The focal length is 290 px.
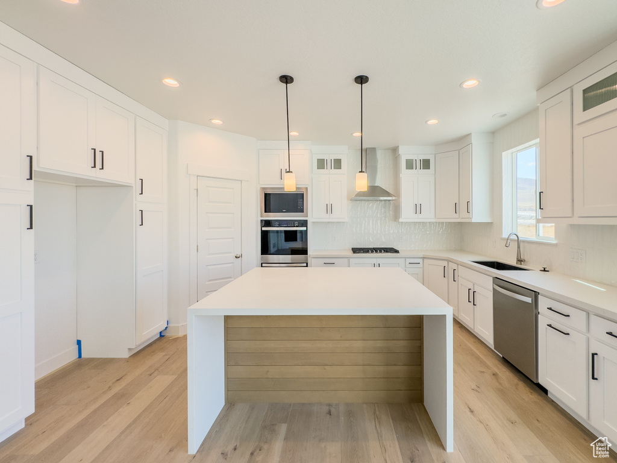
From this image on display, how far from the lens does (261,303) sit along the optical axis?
5.20ft

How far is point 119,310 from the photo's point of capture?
282 centimetres

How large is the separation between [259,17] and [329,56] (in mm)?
564

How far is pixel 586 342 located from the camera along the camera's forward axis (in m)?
1.73

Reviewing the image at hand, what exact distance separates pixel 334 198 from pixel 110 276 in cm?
295

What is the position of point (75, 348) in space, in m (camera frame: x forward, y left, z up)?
(2.79, 2.28, -1.14)

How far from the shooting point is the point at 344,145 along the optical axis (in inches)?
170

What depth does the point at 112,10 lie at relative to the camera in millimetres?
1595

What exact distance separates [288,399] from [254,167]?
2.91 metres

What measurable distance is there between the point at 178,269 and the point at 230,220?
868mm

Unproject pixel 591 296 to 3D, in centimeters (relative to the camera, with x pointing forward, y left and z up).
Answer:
(183, -181, -42)

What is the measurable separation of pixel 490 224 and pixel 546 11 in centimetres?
272

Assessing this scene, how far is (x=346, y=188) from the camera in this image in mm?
4344

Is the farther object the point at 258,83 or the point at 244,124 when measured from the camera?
the point at 244,124

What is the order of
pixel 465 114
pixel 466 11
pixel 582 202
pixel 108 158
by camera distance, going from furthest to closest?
pixel 465 114 → pixel 108 158 → pixel 582 202 → pixel 466 11

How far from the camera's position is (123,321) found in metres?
2.82

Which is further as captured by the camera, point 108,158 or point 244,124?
point 244,124

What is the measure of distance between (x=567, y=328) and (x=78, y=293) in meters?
4.07

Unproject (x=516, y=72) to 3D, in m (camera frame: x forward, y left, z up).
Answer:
(2.22, -1.61, 1.24)

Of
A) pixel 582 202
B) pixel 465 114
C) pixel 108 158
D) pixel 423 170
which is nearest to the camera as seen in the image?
pixel 582 202

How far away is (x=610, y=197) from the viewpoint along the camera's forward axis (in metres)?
1.86

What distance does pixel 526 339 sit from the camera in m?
2.26
